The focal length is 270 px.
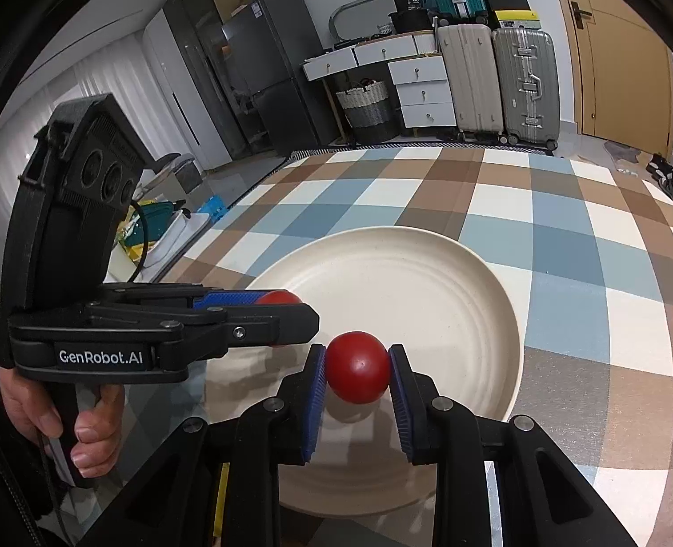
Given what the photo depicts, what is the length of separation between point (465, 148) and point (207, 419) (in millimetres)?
446

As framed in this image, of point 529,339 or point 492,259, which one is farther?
point 492,259

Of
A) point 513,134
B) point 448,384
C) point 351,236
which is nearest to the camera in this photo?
point 448,384

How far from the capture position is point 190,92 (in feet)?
7.234

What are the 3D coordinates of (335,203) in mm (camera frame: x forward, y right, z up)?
(325, -2, 85)

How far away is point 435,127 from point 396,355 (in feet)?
5.934

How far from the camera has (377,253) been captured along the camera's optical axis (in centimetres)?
21.2

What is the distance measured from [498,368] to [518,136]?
65.24 inches

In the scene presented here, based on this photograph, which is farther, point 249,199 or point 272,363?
point 249,199

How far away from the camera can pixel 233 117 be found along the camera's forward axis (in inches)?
92.29

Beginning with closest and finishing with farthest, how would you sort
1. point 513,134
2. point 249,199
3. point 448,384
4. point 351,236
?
point 448,384, point 351,236, point 249,199, point 513,134

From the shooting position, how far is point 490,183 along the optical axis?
260 mm

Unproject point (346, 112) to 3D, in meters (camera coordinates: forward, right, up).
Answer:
(1.685, 0.054, 1.133)

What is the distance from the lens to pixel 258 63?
62.86 inches

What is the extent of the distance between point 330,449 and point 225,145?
320.2 centimetres

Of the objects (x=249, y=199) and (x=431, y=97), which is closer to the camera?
(x=249, y=199)

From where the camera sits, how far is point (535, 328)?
0.135 m

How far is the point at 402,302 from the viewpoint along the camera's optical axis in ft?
0.590

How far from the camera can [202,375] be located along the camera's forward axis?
0.652ft

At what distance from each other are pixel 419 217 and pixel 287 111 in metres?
2.088

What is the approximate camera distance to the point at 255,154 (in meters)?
2.670

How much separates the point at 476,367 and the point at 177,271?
1.269 feet

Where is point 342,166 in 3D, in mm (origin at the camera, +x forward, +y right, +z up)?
(410, 8, 169)
